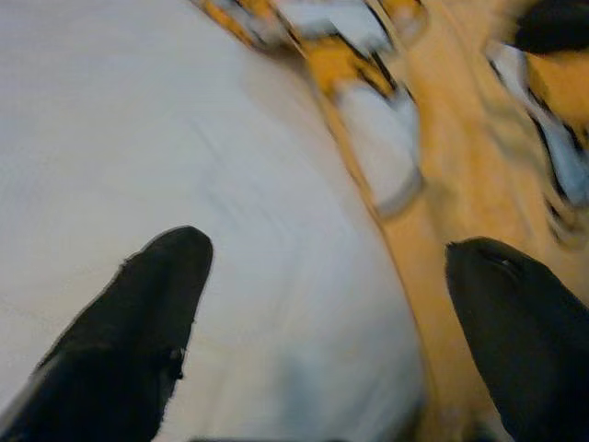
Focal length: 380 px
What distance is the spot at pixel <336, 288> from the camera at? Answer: 10.7 inches
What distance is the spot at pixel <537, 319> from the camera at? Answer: 2.7 inches
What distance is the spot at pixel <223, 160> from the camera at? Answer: 13.1 inches
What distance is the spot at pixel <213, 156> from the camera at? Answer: 13.3 inches
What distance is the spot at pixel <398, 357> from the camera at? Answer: 10.7 inches
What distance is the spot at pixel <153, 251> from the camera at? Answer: 3.3 inches
